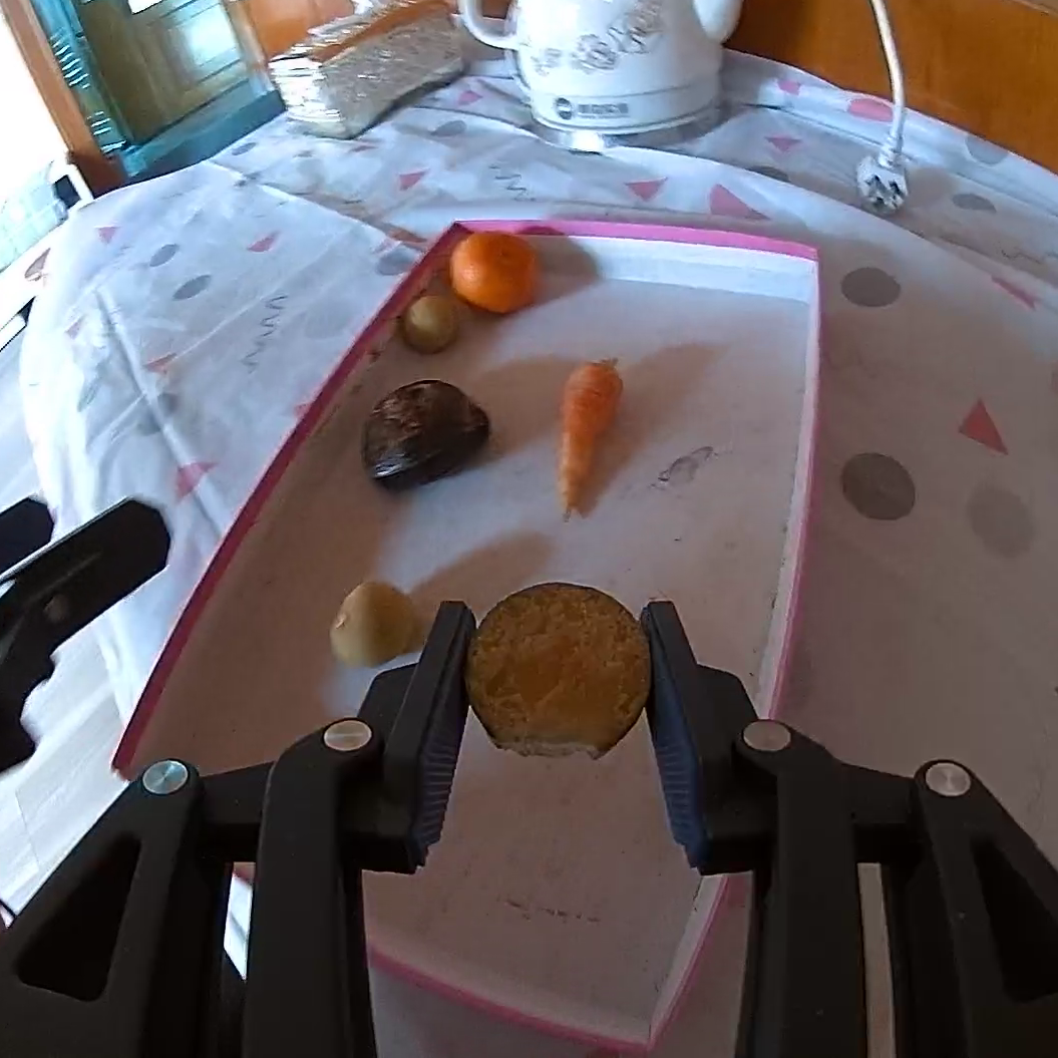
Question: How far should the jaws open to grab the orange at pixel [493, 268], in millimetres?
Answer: 40 mm

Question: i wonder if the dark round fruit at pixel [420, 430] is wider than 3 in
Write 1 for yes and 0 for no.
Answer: 0

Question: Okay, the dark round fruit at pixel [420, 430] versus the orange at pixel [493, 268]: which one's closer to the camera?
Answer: The dark round fruit

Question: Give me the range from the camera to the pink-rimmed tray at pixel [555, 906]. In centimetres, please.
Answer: 13.9 cm

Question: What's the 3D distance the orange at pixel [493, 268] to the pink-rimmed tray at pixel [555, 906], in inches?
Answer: 9.8 in

